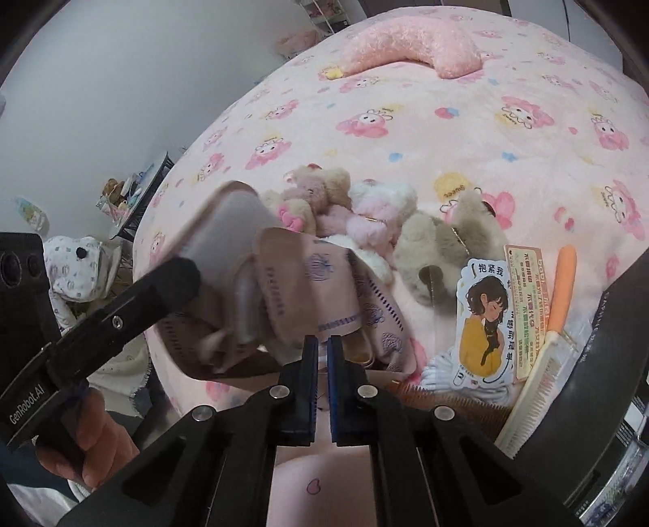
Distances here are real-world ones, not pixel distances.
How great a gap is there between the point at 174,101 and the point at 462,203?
1965 mm

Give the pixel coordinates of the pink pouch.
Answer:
[283,283]

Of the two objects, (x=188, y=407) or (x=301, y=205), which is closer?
(x=301, y=205)

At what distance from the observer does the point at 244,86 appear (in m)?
1.448

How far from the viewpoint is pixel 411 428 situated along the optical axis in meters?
0.065

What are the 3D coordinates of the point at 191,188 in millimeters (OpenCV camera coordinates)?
(-285, -195, 474)

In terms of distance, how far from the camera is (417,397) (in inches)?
6.95

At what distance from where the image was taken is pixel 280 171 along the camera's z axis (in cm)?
34.7

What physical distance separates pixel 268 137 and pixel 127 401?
3.758 ft

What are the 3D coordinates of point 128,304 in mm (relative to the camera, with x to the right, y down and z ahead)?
(-74, 11, 75)

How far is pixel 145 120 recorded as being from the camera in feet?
3.844

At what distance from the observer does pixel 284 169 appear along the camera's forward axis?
0.345 m

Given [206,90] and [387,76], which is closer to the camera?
[387,76]

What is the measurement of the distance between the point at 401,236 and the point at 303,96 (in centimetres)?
45.9

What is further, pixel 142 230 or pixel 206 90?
pixel 206 90

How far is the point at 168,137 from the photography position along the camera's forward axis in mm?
1361

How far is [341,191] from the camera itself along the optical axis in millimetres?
249

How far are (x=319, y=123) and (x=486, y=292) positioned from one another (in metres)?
0.365
